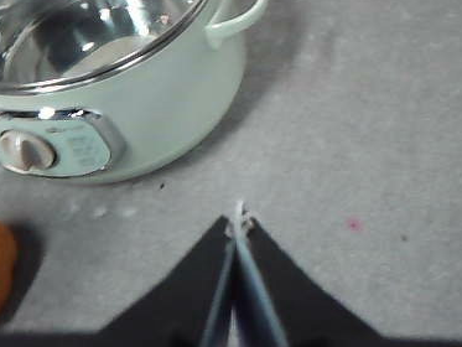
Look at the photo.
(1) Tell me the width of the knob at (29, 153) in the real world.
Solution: 3.6 cm, roughly.
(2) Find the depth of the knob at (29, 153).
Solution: 39.2 cm.
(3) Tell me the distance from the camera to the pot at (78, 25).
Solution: Depth: 53.2 cm.
